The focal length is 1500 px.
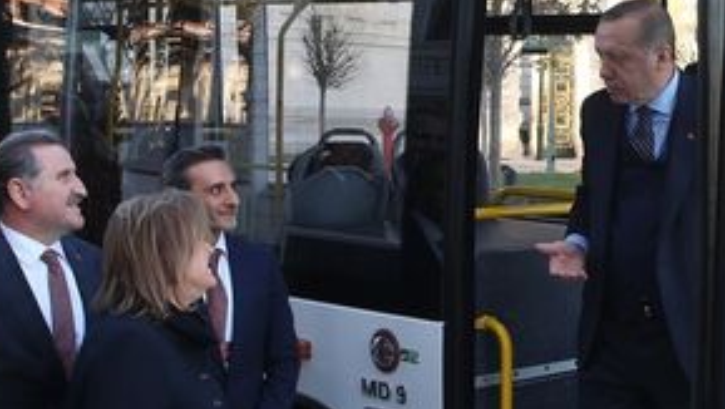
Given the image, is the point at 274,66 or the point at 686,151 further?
the point at 274,66

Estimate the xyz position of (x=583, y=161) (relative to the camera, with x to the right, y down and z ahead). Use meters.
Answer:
(0.62, -0.12, 4.20)

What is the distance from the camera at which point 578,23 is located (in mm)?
4732

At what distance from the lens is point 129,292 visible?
3116 millimetres

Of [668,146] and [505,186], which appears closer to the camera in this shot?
[668,146]

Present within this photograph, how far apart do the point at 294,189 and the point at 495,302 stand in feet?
2.45

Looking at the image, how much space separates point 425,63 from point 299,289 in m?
0.88

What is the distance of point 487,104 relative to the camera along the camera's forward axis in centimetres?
460

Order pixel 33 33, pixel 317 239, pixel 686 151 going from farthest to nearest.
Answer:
pixel 33 33
pixel 317 239
pixel 686 151

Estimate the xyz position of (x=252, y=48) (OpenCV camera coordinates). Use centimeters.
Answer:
(-36, -50, 487)

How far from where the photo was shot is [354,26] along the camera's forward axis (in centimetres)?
452

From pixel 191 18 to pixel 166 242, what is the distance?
6.82ft

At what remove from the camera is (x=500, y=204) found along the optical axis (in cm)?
466

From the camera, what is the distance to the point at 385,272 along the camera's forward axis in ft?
14.3

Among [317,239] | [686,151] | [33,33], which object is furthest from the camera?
[33,33]

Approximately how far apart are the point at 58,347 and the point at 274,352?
73 cm

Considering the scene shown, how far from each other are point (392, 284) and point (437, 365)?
0.30 m

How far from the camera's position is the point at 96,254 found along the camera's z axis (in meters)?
3.91

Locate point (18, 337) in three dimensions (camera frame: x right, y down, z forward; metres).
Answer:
(-0.81, 0.31, 3.55)

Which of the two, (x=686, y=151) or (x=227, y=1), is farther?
(x=227, y=1)

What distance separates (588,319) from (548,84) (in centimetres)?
98

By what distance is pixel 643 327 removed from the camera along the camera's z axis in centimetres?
393

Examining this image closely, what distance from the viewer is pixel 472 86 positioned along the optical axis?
13.5ft
